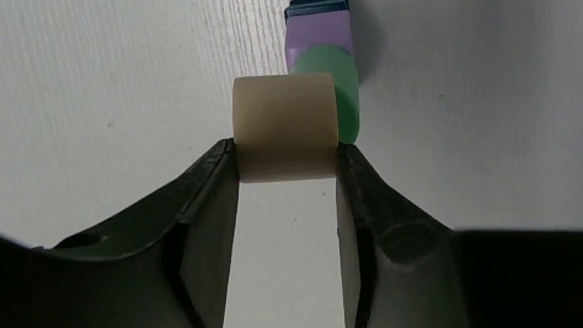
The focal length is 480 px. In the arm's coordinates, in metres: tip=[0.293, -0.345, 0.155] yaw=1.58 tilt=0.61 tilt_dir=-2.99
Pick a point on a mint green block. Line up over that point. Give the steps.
Mint green block: pixel (321, 58)
Spot straight below the gripper: (288, 153)
Gap right in the picture ~ 0.006 m
Gap up in the picture ~ 0.019 m
Picture right, in the arm's axes = (cos(yaw), sin(yaw)) = (cos(1.58), sin(1.58)) = (-0.009, 1.000)
Picture up, in the arm's axes = (-sin(yaw), cos(yaw)) = (-1.000, -0.009)
Move = gap right * picture right + gap up * picture up = 0.006 * (-0.009, 1.000) + 0.019 * (-1.000, -0.009) = (-0.019, 0.006) m
Target = tip + move = (0.293, -0.345) + (-0.019, 0.006) = (0.274, -0.339) m
Distance to move = sqrt((-0.019)**2 + 0.006**2) = 0.01992 m
Lined up to begin with (within 0.02 m)? 0.01992 < 0.02, so yes
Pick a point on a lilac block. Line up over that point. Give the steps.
Lilac block: pixel (324, 27)
Spot straight below the gripper: (288, 153)
Gap right in the picture ~ 0.005 m
Gap up in the picture ~ 0.028 m
Picture right, in the arm's axes = (cos(yaw), sin(yaw)) = (cos(1.58), sin(1.58)) = (-0.009, 1.000)
Picture up, in the arm's axes = (-sin(yaw), cos(yaw)) = (-1.000, -0.009)
Move = gap right * picture right + gap up * picture up = 0.005 * (-0.009, 1.000) + 0.028 * (-1.000, -0.009) = (-0.028, 0.005) m
Target = tip + move = (0.293, -0.345) + (-0.028, 0.005) = (0.265, -0.340) m
Distance to move = sqrt((-0.028)**2 + 0.005**2) = 0.028 m
Lined up to begin with (within 0.02 m)? 0.028 >= 0.02, so no
